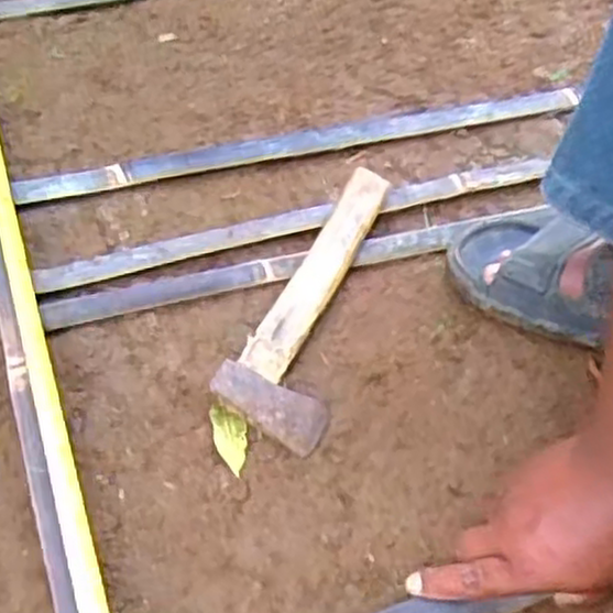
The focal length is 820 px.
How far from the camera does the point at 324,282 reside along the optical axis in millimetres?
687

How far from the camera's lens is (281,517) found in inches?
22.81

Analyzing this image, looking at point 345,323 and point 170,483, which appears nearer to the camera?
point 170,483

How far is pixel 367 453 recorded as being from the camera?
0.624 metres

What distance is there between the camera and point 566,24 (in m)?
1.028

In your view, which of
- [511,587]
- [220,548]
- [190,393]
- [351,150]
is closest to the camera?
[511,587]

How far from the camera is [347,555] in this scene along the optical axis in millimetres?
570

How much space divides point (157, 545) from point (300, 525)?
0.326 feet

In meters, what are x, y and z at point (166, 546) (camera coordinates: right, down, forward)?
(-0.096, 0.163, 0.558)

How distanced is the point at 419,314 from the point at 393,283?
3.8 cm

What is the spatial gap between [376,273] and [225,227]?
14.1cm

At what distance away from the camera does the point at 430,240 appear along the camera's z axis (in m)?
0.744

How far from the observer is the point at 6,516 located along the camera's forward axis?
0.557m

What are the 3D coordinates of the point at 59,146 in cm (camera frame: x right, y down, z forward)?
(-24.5, -15.9, 78.9)

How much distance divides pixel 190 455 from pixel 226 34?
53.8cm

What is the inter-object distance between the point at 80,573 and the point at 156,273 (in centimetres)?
27.2

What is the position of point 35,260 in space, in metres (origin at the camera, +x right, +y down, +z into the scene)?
(-0.236, -0.040, 0.694)

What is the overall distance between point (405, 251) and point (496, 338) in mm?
110

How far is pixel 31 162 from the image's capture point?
2.526ft

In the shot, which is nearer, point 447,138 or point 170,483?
point 170,483

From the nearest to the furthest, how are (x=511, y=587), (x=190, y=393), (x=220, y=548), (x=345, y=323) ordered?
1. (x=511, y=587)
2. (x=220, y=548)
3. (x=190, y=393)
4. (x=345, y=323)

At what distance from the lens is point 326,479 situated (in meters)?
0.605
